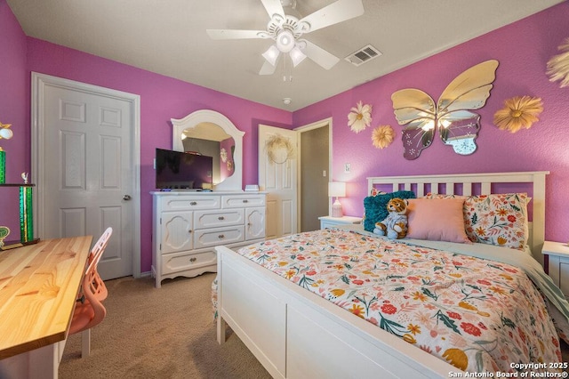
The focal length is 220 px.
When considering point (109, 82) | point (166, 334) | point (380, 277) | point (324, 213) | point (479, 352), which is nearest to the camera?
point (479, 352)

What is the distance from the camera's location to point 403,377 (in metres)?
0.64

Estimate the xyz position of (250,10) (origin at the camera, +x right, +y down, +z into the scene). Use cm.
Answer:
(-28, -145, 181)

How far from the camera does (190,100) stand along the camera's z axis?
10.1ft

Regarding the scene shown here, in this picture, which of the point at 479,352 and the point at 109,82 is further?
the point at 109,82

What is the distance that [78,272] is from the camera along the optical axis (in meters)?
0.97

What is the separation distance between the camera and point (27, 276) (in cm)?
91

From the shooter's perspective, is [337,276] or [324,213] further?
[324,213]

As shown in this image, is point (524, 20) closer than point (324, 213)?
Yes

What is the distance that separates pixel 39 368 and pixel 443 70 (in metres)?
3.44

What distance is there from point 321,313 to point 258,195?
2.43 m

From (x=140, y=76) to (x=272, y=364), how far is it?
323cm

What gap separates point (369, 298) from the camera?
0.88m

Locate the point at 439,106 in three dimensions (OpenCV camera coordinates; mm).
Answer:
(1667, -893, 2404)

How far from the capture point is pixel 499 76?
204cm

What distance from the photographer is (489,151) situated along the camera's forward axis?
6.93 ft

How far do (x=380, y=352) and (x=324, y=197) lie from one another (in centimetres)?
385

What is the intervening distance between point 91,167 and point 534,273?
12.7 ft

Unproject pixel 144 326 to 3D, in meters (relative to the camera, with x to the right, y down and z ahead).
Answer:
(-1.10, 1.08, 1.76)

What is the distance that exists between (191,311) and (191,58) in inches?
102

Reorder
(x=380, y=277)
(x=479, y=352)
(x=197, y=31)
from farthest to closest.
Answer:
(x=197, y=31) → (x=380, y=277) → (x=479, y=352)

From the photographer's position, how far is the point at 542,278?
1.35m

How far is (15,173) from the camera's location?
1928mm
